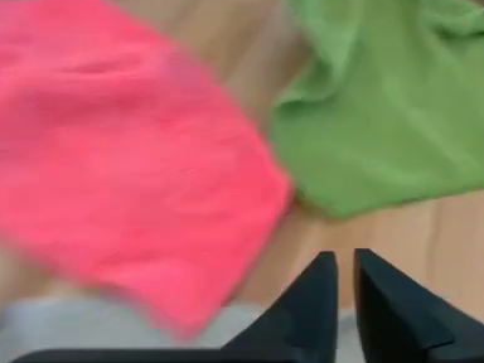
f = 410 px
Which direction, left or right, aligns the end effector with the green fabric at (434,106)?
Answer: right
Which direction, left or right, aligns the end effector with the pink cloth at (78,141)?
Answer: left
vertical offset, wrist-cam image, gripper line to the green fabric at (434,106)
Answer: 0.5 cm up
